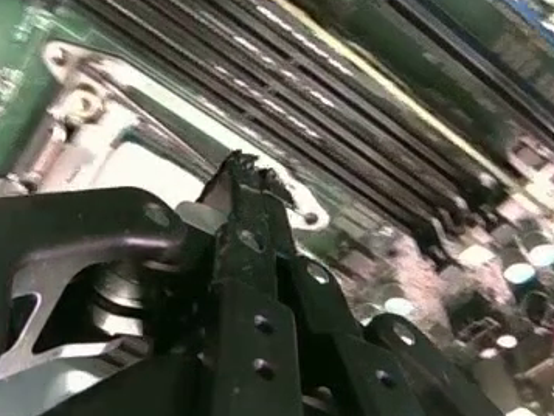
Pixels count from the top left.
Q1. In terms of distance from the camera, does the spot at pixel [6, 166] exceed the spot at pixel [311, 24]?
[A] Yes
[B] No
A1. A

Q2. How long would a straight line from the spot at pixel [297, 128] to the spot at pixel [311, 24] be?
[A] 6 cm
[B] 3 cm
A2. B

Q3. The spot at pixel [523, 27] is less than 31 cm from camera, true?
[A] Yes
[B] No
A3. A

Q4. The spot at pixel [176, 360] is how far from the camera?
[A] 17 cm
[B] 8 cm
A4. B

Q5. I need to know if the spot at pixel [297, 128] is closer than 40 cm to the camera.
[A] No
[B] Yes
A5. B

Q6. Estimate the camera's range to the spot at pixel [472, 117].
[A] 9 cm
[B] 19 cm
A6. B

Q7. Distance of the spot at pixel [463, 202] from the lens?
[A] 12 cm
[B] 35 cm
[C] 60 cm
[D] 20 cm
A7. D

